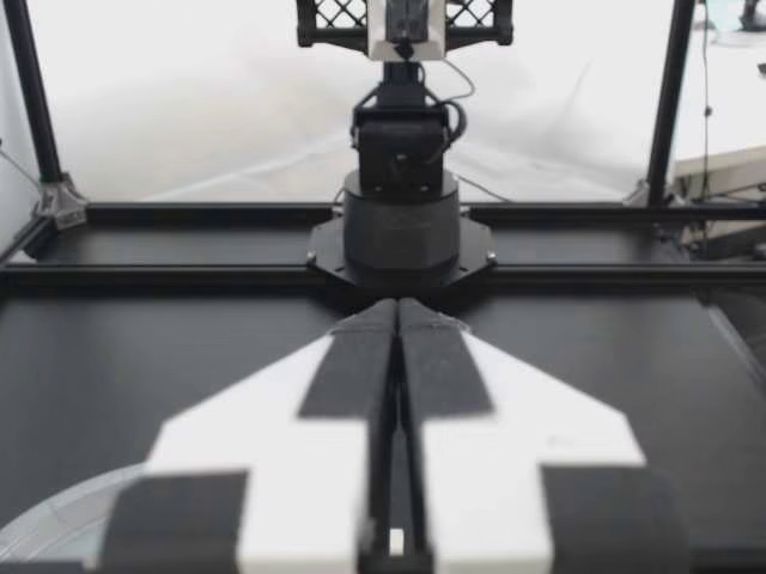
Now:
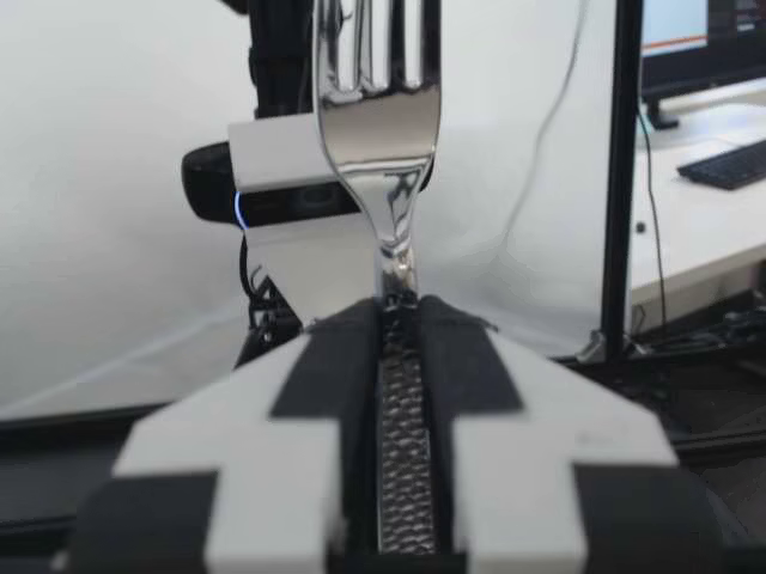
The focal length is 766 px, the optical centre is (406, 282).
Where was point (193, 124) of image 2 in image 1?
out of view
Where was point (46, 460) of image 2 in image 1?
[180, 232]
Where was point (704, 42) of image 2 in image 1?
out of view
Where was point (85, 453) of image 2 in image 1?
[210, 230]
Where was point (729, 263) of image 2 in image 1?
out of view
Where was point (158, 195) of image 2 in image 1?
[280, 32]
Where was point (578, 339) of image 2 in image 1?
[625, 186]
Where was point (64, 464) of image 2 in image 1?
[194, 235]
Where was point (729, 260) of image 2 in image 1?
out of view
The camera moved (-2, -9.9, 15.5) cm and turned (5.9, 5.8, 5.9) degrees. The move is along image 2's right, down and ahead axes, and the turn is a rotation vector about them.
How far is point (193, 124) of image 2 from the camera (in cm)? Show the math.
Match in image 1: out of view, so can't triangulate
Depth ~ 76.7 cm
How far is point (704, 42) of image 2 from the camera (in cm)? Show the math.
Match in image 1: out of view, so can't triangulate
Depth ~ 162.1 cm
